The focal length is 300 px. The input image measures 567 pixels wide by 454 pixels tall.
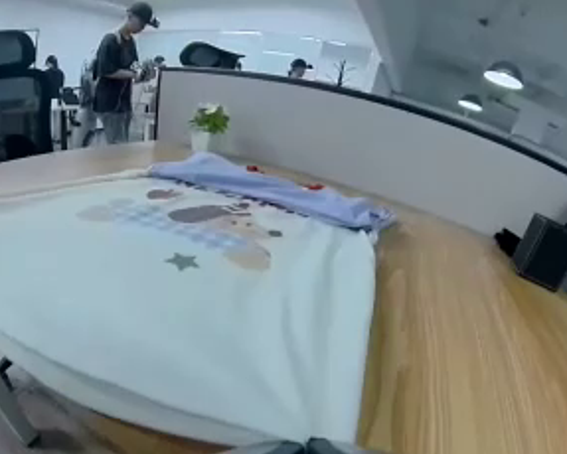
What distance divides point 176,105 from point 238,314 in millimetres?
973

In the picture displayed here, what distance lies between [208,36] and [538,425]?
6.693 m

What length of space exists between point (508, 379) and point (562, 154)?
295.51 inches

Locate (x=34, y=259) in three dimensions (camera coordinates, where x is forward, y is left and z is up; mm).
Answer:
(230, 224, -19)

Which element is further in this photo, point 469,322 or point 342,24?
point 342,24

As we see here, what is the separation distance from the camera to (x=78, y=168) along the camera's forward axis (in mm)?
551

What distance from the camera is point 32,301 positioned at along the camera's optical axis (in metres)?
0.181

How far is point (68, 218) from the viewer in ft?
1.077

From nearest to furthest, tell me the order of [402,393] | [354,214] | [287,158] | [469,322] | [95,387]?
1. [95,387]
2. [402,393]
3. [469,322]
4. [354,214]
5. [287,158]

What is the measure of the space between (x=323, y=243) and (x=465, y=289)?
20.9 cm

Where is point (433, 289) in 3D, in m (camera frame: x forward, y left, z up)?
(0.344, -0.191, -0.074)

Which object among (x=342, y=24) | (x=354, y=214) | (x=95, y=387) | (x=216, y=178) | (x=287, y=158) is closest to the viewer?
(x=95, y=387)

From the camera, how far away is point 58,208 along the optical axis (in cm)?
35.1

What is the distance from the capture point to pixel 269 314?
0.211 metres

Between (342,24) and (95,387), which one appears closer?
(95,387)

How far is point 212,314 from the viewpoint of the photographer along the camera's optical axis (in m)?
0.201

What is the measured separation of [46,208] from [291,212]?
1.142ft

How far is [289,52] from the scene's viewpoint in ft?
16.946

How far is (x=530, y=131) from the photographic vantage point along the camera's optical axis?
497.8cm

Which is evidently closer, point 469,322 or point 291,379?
point 291,379

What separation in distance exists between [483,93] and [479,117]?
494 millimetres

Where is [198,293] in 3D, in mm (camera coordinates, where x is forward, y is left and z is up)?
(222, 66, -49)

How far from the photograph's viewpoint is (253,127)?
0.907 metres
